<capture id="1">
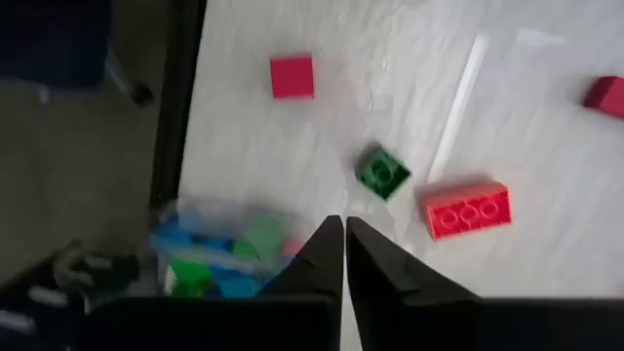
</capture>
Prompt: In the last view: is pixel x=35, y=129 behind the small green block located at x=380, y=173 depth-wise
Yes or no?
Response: Yes

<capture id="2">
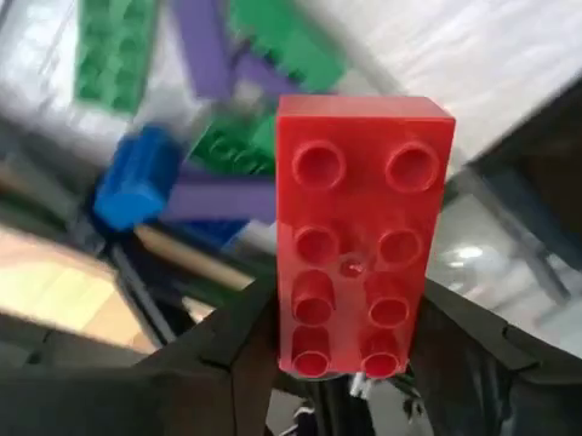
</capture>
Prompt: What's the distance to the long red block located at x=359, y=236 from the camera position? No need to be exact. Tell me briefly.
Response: Somewhere near 77 mm.

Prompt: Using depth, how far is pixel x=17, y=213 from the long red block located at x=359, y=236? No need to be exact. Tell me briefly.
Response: It comes to 266 mm.

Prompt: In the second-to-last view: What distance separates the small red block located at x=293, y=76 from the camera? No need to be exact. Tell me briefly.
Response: That's 230 mm.

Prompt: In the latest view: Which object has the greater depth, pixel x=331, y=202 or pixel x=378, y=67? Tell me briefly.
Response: Farther: pixel x=378, y=67

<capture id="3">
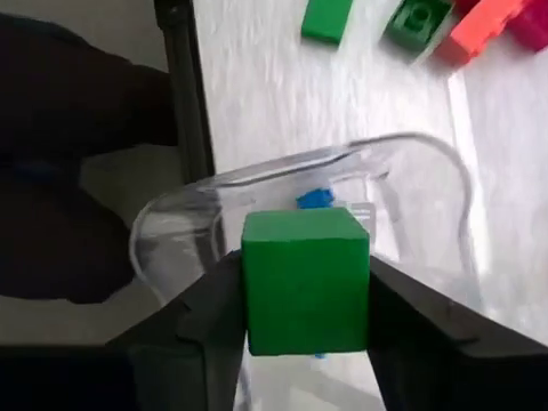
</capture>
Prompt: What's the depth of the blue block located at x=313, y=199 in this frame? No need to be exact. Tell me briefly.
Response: 251 mm.

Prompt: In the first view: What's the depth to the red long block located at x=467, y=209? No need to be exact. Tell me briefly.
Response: Close to 254 mm.

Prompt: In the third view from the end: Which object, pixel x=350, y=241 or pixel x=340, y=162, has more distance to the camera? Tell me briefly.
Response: Pixel x=340, y=162 sits farther back.

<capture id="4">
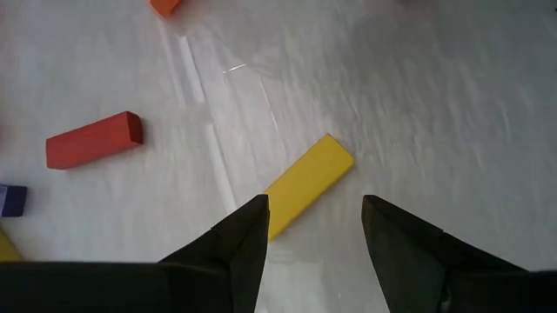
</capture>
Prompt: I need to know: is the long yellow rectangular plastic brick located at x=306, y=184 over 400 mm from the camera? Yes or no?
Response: No

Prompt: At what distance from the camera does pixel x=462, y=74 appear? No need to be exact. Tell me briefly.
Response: About 182 mm.

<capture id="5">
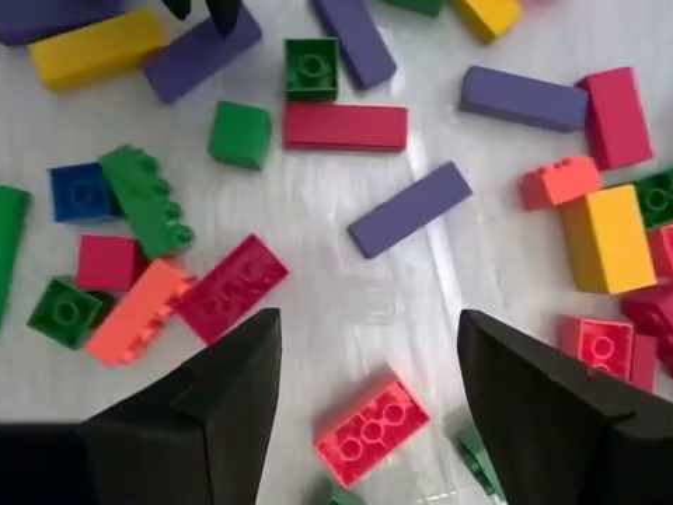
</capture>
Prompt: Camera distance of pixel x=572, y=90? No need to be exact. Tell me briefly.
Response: I'd estimate 283 mm.

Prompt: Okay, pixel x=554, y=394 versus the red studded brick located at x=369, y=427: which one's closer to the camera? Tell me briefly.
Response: Looks like pixel x=554, y=394.

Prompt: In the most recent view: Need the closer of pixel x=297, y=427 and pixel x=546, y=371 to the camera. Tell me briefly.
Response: Pixel x=546, y=371 is the nearer one.

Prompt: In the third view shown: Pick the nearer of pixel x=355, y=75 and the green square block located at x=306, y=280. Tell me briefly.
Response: The green square block located at x=306, y=280 is closer.

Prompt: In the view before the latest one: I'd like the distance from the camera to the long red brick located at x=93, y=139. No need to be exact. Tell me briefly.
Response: Roughly 211 mm from the viewpoint.

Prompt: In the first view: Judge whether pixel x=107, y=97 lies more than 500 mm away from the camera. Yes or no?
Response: Yes

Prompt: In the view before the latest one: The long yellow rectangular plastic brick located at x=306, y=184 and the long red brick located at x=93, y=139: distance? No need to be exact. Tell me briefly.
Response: About 165 mm apart.

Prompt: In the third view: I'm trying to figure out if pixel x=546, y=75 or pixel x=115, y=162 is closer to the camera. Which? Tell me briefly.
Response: Going with pixel x=546, y=75.

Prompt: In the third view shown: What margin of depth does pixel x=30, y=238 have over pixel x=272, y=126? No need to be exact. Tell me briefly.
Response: By about 268 mm.

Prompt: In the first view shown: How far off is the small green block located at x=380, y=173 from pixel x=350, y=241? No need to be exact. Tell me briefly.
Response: About 171 mm.

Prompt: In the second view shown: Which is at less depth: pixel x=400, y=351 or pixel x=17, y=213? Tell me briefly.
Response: Pixel x=400, y=351 is closer to the camera.

